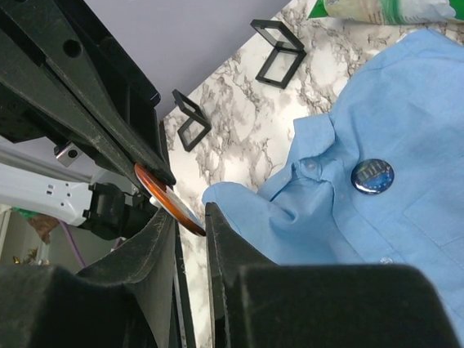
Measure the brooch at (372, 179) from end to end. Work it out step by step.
Actual span ≈ 4.2 cm
Endpoints: (372, 158), (372, 194)
Span in pixels = 194 - 158 = 36 px
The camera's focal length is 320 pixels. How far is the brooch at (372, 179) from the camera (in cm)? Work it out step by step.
Depth = focal length * actual span / span in pixels = 320 * 4.2 / 36 = 37.3 cm
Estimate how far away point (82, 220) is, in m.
0.526
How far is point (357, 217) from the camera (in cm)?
34.7
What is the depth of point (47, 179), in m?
0.505
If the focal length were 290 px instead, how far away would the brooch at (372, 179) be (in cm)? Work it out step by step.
Depth = focal length * actual span / span in pixels = 290 * 4.2 / 36 = 33.8 cm
